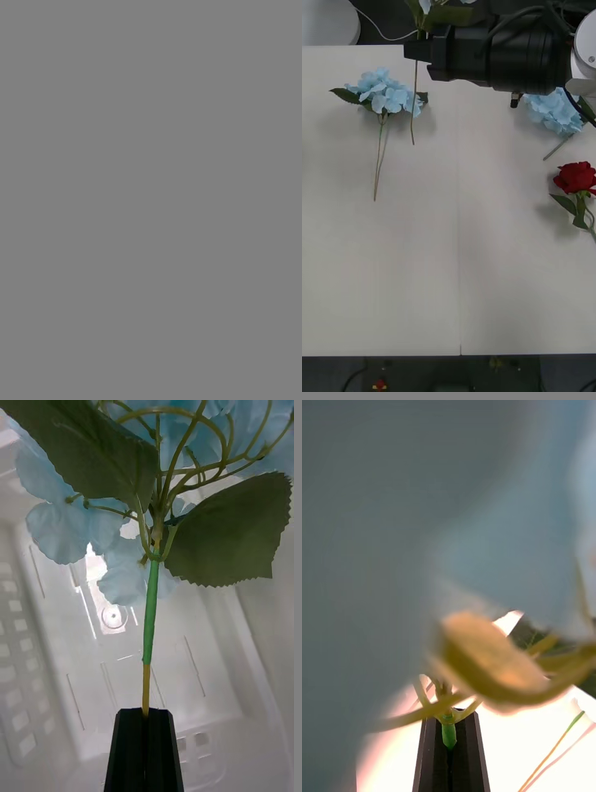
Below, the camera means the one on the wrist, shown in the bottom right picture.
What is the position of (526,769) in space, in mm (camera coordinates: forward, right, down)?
(345, 117, 251)

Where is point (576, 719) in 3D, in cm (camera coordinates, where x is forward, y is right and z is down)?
(34.0, 18.7, 17.5)

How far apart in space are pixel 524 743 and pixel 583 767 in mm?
84

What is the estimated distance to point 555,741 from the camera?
0.342 m

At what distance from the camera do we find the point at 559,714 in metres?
0.360

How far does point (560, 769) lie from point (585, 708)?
8.8 centimetres

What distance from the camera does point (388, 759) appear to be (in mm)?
546

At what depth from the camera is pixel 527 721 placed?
386 mm

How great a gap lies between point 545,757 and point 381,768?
391 millimetres

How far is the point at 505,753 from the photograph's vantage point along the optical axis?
38.0 cm

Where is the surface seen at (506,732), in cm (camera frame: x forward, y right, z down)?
(39.8, 10.1, 22.7)

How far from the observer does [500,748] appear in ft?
1.275

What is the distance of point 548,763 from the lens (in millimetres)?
332

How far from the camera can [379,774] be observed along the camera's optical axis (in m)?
0.538

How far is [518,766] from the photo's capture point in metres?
0.356
